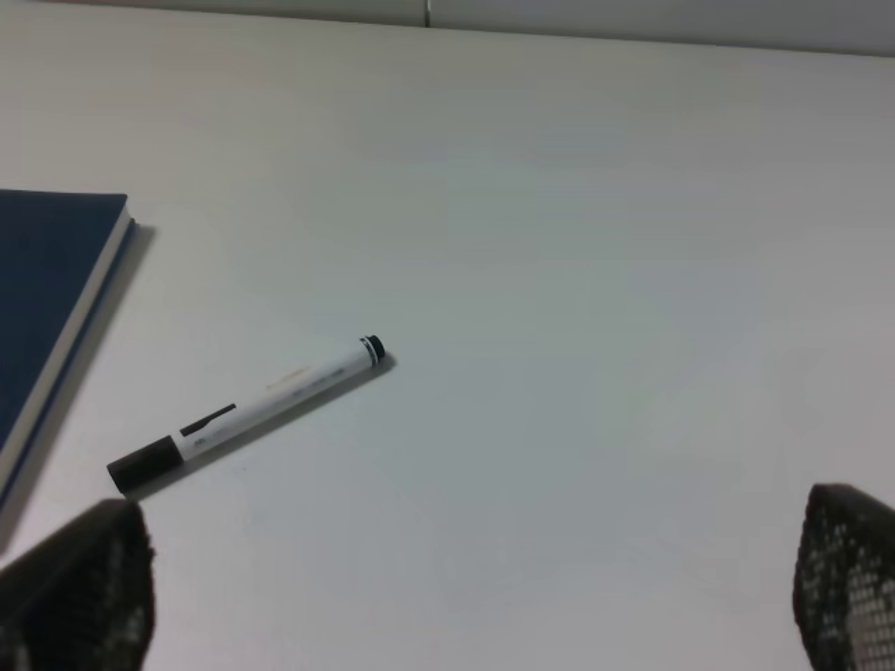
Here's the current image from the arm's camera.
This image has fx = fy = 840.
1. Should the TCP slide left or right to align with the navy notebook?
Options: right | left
left
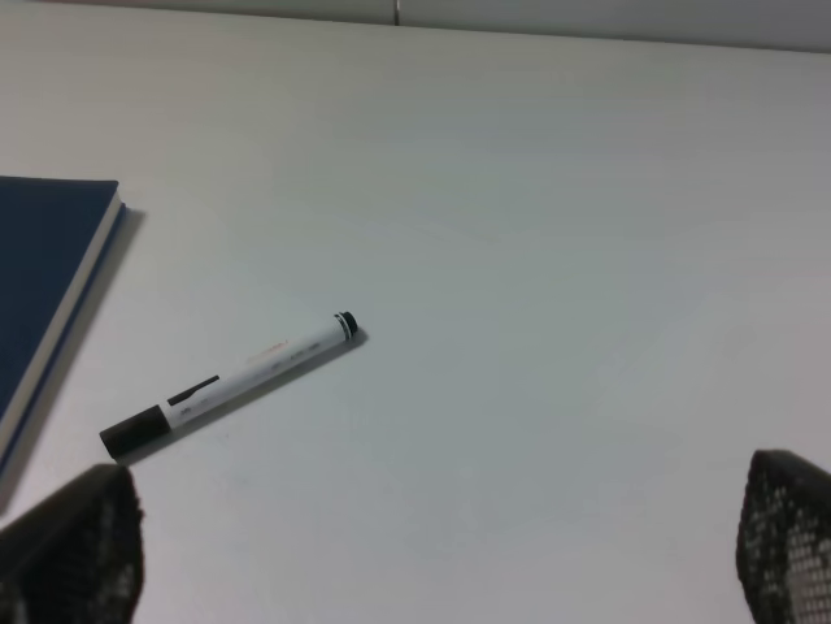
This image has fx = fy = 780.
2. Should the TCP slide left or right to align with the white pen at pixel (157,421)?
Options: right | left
left
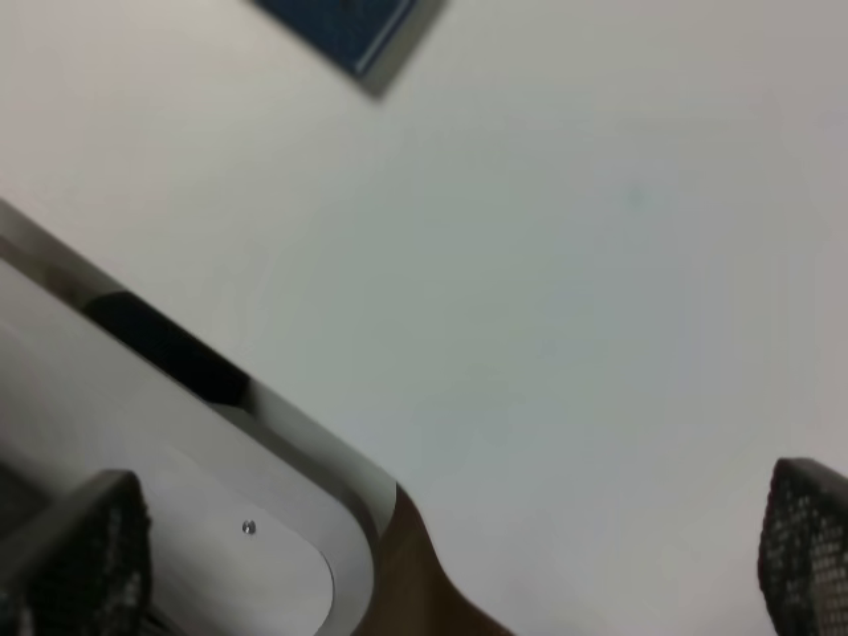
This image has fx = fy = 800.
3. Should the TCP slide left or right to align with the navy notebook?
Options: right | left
left
